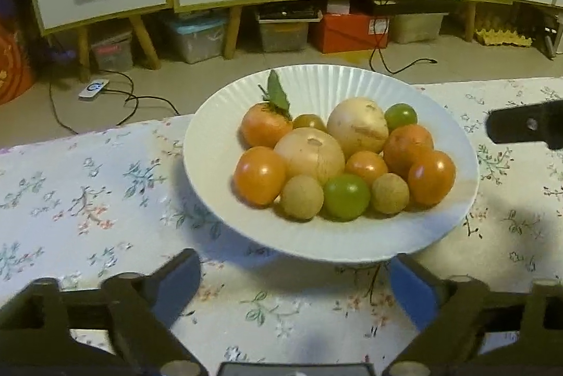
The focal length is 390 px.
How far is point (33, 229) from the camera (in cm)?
24.3
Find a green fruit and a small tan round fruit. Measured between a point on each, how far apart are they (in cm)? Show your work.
Green fruit: at (346, 194), depth ≈ 24.0 cm
Small tan round fruit: at (390, 191), depth ≈ 23.8 cm
Offset in the image plane ≈ 2.7 cm
Depth offset = 24.0 - 23.8 = 0.2 cm
Distance = √(offset in the image plane² + depth offset²) = √(2.7² + 0.2²) = 2.7 cm
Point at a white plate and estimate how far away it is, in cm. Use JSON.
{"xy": [213, 147], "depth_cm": 27.6}
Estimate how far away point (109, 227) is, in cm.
24.9
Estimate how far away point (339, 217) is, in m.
0.244
